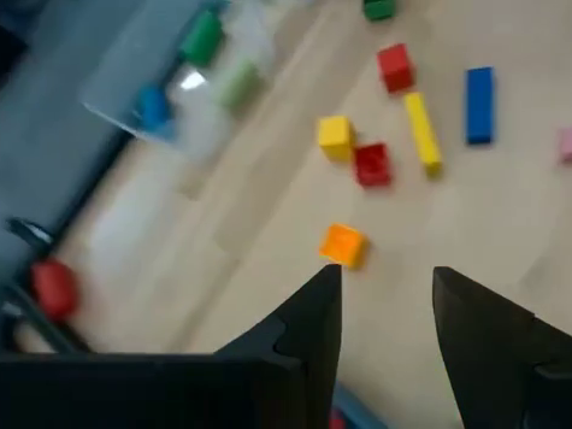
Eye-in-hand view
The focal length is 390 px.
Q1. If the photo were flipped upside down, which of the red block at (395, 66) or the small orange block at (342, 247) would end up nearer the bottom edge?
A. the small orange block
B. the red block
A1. B

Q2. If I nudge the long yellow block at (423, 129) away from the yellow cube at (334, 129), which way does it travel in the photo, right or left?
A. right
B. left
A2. A

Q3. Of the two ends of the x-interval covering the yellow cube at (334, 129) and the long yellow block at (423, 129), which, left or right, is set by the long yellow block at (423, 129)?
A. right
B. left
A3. A

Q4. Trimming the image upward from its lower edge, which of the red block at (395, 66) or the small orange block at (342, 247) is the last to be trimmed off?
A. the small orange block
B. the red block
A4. B

